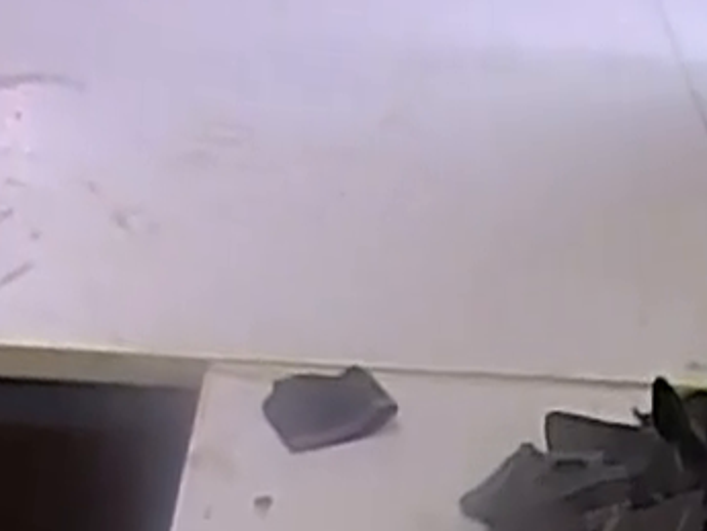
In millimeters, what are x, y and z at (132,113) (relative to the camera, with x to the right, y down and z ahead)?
(-160, -112, 1106)

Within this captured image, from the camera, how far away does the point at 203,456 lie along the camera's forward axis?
0.666 metres

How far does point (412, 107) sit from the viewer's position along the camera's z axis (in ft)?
3.419

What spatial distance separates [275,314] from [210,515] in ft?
1.650

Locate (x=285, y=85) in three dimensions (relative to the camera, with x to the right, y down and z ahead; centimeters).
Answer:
(-4.8, -13.0, 106.8)

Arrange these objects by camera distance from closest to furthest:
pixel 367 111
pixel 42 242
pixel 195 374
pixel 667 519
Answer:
1. pixel 667 519
2. pixel 195 374
3. pixel 42 242
4. pixel 367 111

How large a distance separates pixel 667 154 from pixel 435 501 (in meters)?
0.532

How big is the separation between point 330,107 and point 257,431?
0.409 meters

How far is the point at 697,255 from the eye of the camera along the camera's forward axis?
1135 millimetres

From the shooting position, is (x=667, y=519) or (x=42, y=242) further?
(x=42, y=242)

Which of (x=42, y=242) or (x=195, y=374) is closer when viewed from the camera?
(x=195, y=374)

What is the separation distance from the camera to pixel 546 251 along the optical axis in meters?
1.087

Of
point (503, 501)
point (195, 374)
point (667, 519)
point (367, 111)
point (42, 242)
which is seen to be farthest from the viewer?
point (367, 111)

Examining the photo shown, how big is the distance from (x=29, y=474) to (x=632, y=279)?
462 millimetres

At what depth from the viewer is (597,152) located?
3.583ft

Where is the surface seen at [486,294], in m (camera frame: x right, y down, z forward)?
(0.103, 0.022, 1.134)

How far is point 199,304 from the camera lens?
1.145m

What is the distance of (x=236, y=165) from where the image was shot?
1067 millimetres

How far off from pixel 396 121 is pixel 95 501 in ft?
1.104

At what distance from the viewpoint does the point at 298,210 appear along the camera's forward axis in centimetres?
107.8

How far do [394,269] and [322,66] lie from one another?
0.172 metres

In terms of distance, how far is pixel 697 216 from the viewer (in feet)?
3.602

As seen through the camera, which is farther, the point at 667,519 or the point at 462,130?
the point at 462,130
